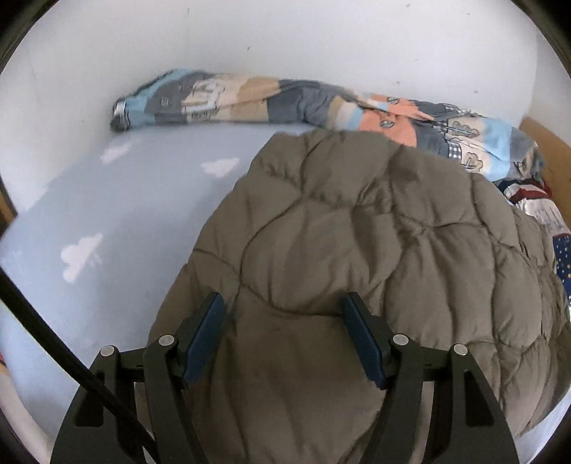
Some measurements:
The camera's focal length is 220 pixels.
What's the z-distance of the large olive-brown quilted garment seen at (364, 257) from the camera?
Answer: roughly 0.134 metres
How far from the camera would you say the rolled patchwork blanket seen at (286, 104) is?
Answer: roughly 0.554 metres
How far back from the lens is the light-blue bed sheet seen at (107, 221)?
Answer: roughly 0.276 metres
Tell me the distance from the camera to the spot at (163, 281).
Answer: roughly 0.218 metres
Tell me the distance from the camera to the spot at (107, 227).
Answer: roughly 0.267 metres
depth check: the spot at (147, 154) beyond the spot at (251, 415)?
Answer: yes
